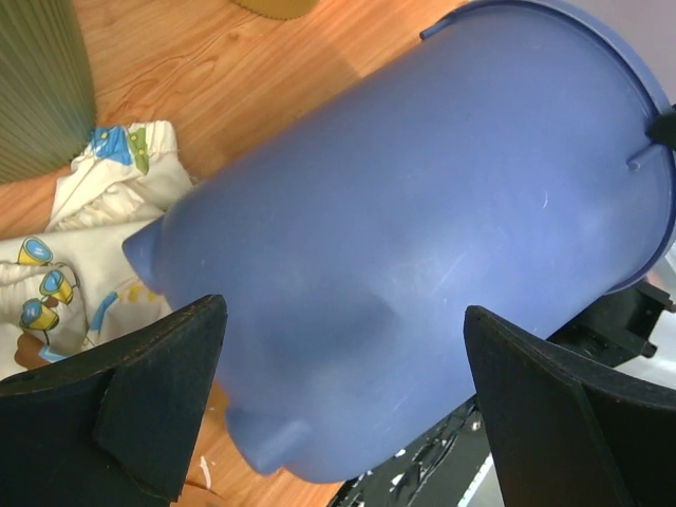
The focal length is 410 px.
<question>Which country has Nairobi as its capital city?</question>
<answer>Nairobi is the capital of Kenya.</answer>
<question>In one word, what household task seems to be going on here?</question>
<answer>Tidying</answer>
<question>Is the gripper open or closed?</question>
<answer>The gripper is open, with a wide gap between its fingers.</answer>
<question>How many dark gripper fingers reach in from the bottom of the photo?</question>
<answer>Two fingers</answer>
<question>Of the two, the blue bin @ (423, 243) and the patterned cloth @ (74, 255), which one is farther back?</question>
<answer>patterned cloth</answer>
